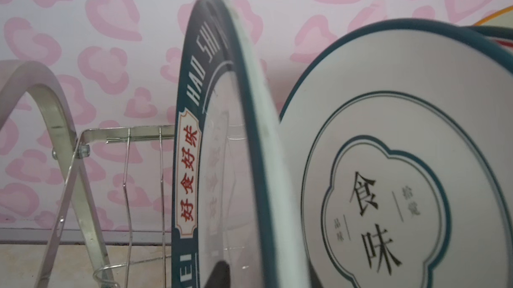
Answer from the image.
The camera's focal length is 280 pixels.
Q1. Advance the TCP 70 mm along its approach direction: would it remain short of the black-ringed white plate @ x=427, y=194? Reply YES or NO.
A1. NO

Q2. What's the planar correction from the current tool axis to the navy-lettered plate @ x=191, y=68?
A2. left 36 mm; up 39 mm

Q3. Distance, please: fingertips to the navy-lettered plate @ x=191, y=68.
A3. 104 mm

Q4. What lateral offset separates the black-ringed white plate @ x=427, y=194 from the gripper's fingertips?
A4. right 78 mm

